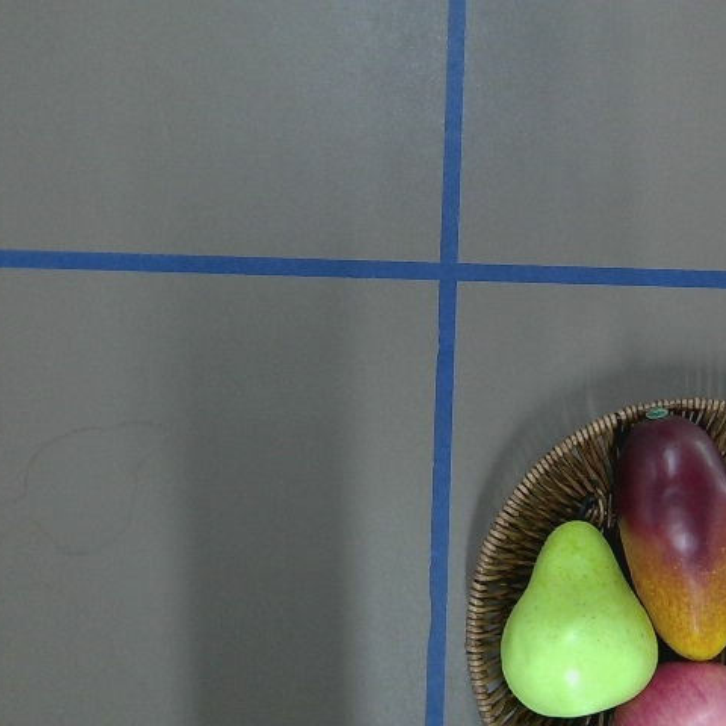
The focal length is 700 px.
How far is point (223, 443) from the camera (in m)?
0.39
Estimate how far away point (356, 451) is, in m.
0.39
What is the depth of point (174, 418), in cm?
39.0
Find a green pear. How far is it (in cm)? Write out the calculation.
Location: (580, 649)
Endpoints: (503, 662), (632, 591)
Span in pixels = sqrt((632 - 503)^2 + (662 - 591)^2) = 147 px
True span: about 7.2 cm
Depth = focal length * true span / span in pixels = 700 * 7.2 / 147 = 34.3 cm
